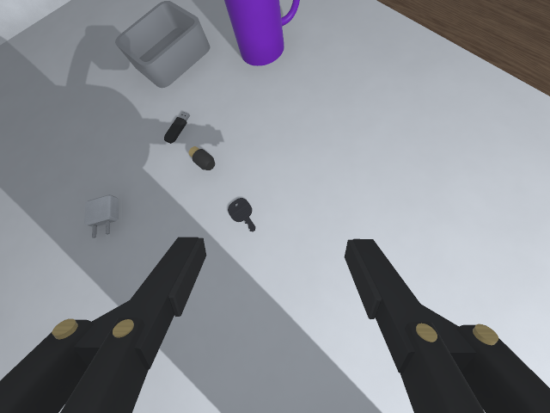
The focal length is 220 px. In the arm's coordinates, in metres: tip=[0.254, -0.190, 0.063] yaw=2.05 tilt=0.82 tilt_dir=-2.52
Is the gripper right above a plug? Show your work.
Plug: at (202, 158)
Going straight down, the gripper lands at: (295, 265)
Error right in the image ≈ -0.113 m
Error up in the image ≈ 0.129 m
Image right, in the arm's axes = (cos(yaw), sin(yaw)) = (cos(2.05), sin(2.05)) = (-0.461, 0.887)
Image up, in the arm's axes = (-sin(yaw), cos(yaw)) = (-0.887, -0.461)
Move = error right × image right + error up × image up = -0.113 × (-0.461, 0.887) + 0.129 × (-0.887, -0.461) = (-0.062, -0.160) m
New position = tip + move = (0.254, -0.190) + (-0.062, -0.160) = (0.192, -0.350) m
Length of the move = √((-0.062)² + (-0.160)²) = 0.172 m
Lined up (within 0.02 m)? 0.172 ≥ 0.02, so no
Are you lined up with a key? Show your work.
Key: at (241, 212)
Going straight down, the gripper lands at: (295, 265)
Error right in the image ≈ -0.063 m
Error up in the image ≈ 0.061 m
Image right, in the arm's axes = (cos(yaw), sin(yaw)) = (cos(2.05), sin(2.05)) = (-0.461, 0.887)
Image up, in the arm's axes = (-sin(yaw), cos(yaw)) = (-0.887, -0.461)
Move = error right × image right + error up × image up = -0.063 × (-0.461, 0.887) + 0.061 × (-0.887, -0.461) = (-0.025, -0.084) m
New position = tip + move = (0.254, -0.190) + (-0.025, -0.084) = (0.229, -0.274) m
Length of the move = √((-0.025)² + (-0.084)²) = 0.088 m
Lined up (within 0.02 m)? 0.088 ≥ 0.02, so no
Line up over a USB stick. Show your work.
USB stick: at (176, 127)
Going straight down, the gripper lands at: (295, 265)
Error right in the image ≈ -0.166 m
Error up in the image ≈ 0.190 m
Image right, in the arm's axes = (cos(yaw), sin(yaw)) = (cos(2.05), sin(2.05)) = (-0.461, 0.887)
Image up, in the arm's axes = (-sin(yaw), cos(yaw)) = (-0.887, -0.461)
Move = error right × image right + error up × image up = -0.166 × (-0.461, 0.887) + 0.190 × (-0.887, -0.461) = (-0.092, -0.235) m
New position = tip + move = (0.254, -0.190) + (-0.092, -0.235) = (0.162, -0.425) m
Length of the move = √((-0.092)² + (-0.235)²) = 0.252 m
Lined up before moving (within 0.02 m)? 0.252 ≥ 0.02, so no
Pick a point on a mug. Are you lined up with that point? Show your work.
Mug: at (259, 28)
Going straight down, the gripper lands at: (295, 265)
Error right in the image ≈ -0.040 m
Error up in the image ≈ 0.299 m
Image right, in the arm's axes = (cos(yaw), sin(yaw)) = (cos(2.05), sin(2.05)) = (-0.461, 0.887)
Image up, in the arm's axes = (-sin(yaw), cos(yaw)) = (-0.887, -0.461)
Move = error right × image right + error up × image up = -0.040 × (-0.461, 0.887) + 0.299 × (-0.887, -0.461) = (-0.247, -0.173) m
New position = tip + move = (0.254, -0.190) + (-0.247, -0.173) = (0.007, -0.363) m
Length of the move = √((-0.247)² + (-0.173)²) = 0.302 m
Lined up (within 0.02 m)? 0.302 ≥ 0.02, so no
